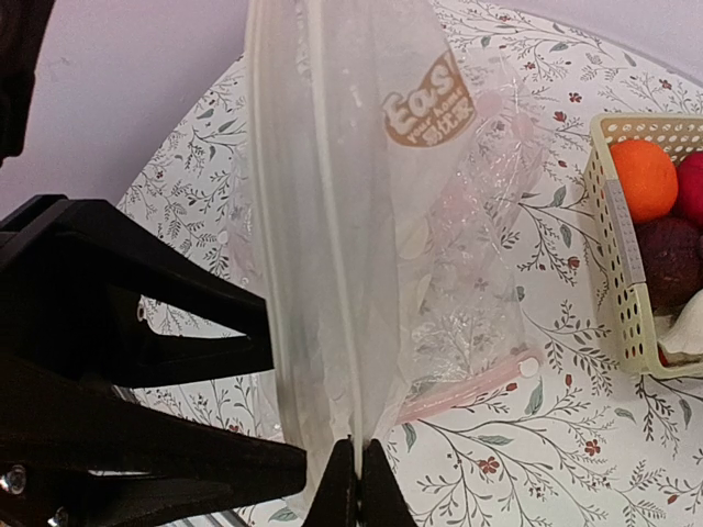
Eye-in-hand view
Q1. Give me the direct distance from the pink plastic strip seen at (x=467, y=393) to the orange fruit seen at (x=644, y=179).
A1. 8.9in

Q2. Where along the depth axis is the orange fruit seen at (x=644, y=179), counting from the camera?
A2. 9.0in

Q3. Please report how much more distance separates the camera from the spot at pixel (x=629, y=86) than from the spot at pixel (x=481, y=448).
A3. 2.7in

Q4. Say how far the spot at pixel (x=92, y=167) is from the spot at pixel (x=629, y=86).
A4. 29.8in

Q5. Is the spot at pixel (x=92, y=167) less than 9.4in away from where the picture was taken?
A5. No

Q6. Camera-to-pink plastic strip seen at (x=467, y=393) range?
A6. 11.1in

Q7. What is the distance between the camera and the spot at pixel (x=70, y=157)?
A7. 17.2in

Q8. Less than 10in between the lens and the spot at pixel (x=198, y=147)?
A8. No

